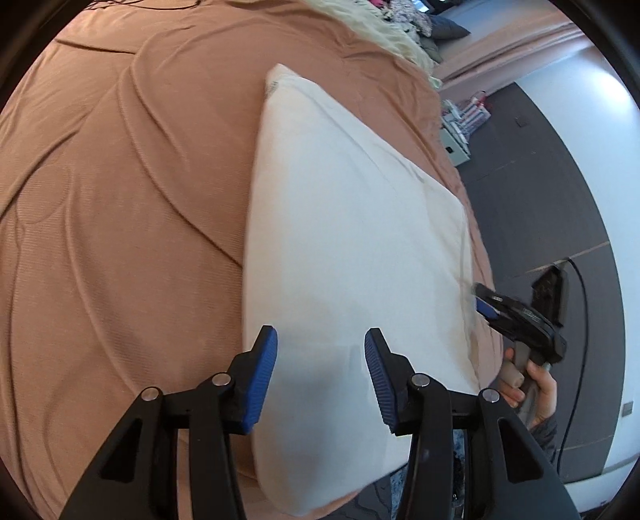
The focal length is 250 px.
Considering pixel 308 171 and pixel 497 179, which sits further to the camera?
pixel 497 179

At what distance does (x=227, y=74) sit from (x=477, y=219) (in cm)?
164.9

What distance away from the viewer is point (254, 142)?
183 mm

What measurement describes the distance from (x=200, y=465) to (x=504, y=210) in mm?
1735

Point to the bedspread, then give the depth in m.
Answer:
(120,200), 0.105 m

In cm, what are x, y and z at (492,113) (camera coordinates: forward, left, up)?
(119.1, -129.3, 116.3)

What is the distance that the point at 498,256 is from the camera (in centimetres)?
122.8

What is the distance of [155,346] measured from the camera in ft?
0.322

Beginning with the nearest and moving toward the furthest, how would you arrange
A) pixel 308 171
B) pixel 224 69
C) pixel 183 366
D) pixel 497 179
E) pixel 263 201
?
pixel 183 366, pixel 263 201, pixel 308 171, pixel 224 69, pixel 497 179

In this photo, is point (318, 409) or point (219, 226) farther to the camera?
point (219, 226)

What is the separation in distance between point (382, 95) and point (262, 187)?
0.553 m

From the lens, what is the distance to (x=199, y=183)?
140mm

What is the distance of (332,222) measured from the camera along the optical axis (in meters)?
0.154

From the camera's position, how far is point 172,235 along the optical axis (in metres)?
0.122

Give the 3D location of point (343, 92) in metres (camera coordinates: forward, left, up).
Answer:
(0.353, -0.046, 0.318)

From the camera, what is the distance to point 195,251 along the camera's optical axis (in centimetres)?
12.8

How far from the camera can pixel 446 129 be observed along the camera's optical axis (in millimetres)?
1171

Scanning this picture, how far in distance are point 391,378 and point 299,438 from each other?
0.065 metres
